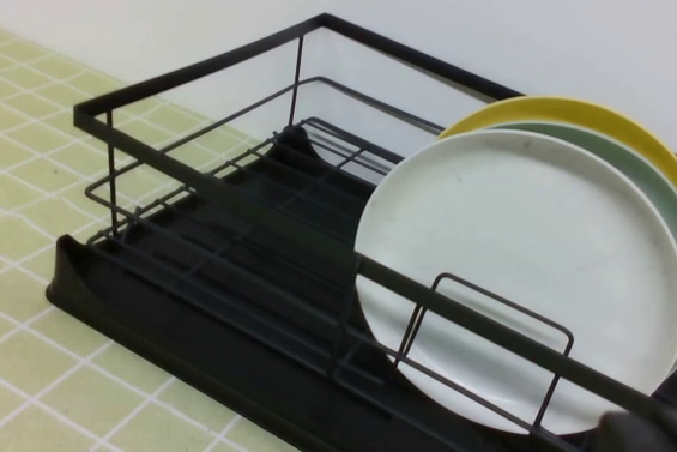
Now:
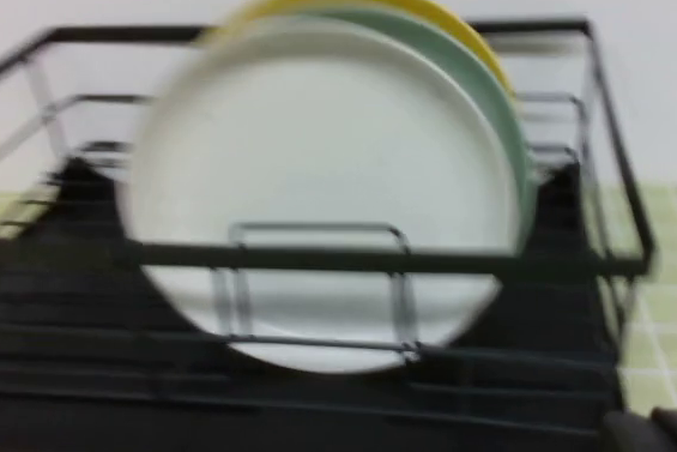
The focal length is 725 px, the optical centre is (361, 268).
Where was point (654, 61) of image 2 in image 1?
out of view
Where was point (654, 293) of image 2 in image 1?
out of view
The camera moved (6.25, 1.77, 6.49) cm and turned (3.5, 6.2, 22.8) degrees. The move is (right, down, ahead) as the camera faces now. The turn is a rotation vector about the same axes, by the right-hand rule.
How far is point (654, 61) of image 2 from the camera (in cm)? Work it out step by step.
Same point in image 1: out of view, so can't triangulate
Depth by eye ≈ 49.5 cm
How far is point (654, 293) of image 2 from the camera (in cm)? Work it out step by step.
Same point in image 1: out of view, so can't triangulate
Depth by eye ≈ 49.7 cm
